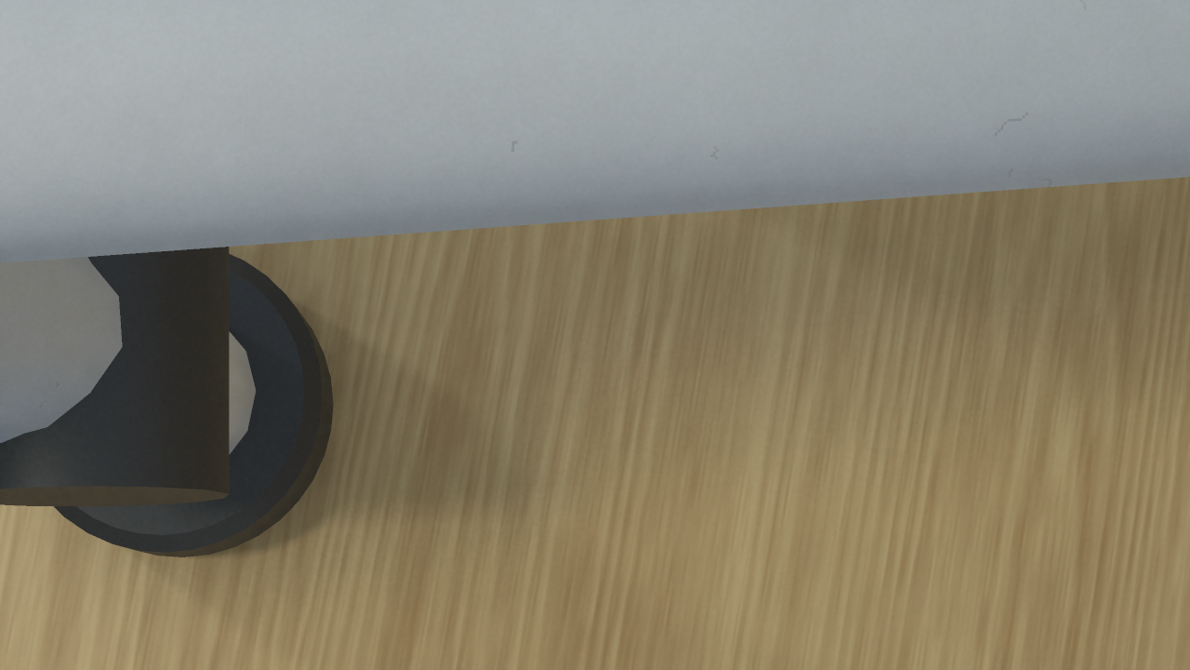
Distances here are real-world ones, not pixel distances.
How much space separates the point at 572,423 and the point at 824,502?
0.07m

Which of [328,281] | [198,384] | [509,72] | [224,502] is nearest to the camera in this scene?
[509,72]

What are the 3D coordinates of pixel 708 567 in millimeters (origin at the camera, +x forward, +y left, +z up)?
(662, -29, -59)

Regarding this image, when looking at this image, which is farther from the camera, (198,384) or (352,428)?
(352,428)

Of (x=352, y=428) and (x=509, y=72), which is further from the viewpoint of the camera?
(x=352, y=428)

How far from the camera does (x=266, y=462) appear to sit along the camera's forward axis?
0.63 meters

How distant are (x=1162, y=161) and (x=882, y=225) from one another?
285mm

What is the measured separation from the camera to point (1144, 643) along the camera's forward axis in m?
0.66

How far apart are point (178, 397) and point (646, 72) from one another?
7.44 inches

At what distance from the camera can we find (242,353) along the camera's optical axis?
0.62m

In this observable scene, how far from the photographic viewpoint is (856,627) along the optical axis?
0.66 meters

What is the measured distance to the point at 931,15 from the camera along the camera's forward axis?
1.210ft

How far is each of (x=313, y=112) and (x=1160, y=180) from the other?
1.227 ft

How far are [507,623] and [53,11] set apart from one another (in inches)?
13.36

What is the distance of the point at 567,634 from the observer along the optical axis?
66.0 cm

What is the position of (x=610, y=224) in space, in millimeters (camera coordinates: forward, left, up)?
(674, -4, 29)

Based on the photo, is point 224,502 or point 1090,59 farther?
point 224,502

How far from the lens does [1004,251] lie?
0.67 meters

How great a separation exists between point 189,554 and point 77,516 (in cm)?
3.2

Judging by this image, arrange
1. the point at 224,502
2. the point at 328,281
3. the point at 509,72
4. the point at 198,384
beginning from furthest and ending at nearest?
the point at 328,281
the point at 224,502
the point at 198,384
the point at 509,72

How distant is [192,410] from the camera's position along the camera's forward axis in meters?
0.52

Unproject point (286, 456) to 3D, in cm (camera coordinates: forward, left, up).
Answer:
(63.1, 7.5, -3.0)

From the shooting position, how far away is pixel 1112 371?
669 millimetres
